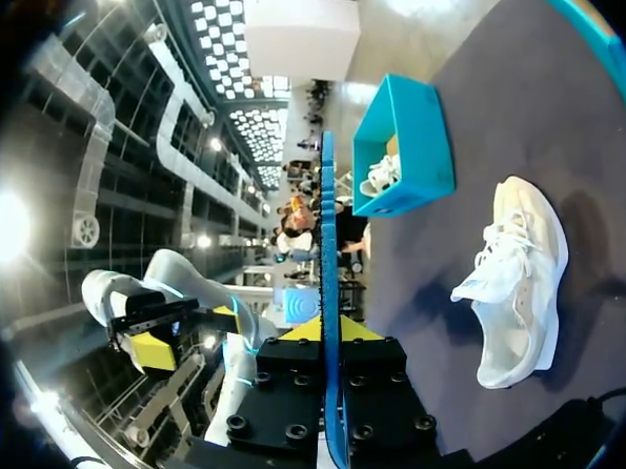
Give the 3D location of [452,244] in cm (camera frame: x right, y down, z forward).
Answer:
(29.8, 2.1, 40.6)

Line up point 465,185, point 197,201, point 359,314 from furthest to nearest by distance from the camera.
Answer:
point 197,201
point 359,314
point 465,185

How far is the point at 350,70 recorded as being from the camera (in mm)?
4180

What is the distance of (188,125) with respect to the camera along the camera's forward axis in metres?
5.115

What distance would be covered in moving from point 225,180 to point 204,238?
210.0cm

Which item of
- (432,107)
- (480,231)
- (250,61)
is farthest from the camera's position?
(250,61)

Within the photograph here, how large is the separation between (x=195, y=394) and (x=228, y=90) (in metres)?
9.434

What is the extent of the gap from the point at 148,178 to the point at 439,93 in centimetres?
572.0

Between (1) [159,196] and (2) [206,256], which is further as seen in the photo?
(2) [206,256]

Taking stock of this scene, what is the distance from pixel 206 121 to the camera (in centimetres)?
581.3

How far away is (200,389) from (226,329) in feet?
24.788

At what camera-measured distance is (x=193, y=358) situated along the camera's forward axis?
517.5 centimetres

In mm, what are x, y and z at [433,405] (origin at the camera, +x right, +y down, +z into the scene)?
(289, 431, 366)

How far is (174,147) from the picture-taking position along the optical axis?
471.1 centimetres

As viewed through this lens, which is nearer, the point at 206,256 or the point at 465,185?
the point at 465,185

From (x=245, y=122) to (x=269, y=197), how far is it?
275.0 centimetres

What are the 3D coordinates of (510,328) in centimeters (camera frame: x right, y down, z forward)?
(22.9, 11.2, 16.3)

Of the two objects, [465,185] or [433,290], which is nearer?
[465,185]

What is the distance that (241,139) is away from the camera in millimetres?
6872

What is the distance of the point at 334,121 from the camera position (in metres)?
5.517

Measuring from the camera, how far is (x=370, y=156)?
2.477ft

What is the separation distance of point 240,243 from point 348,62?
6282 mm

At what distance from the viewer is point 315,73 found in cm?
477.6
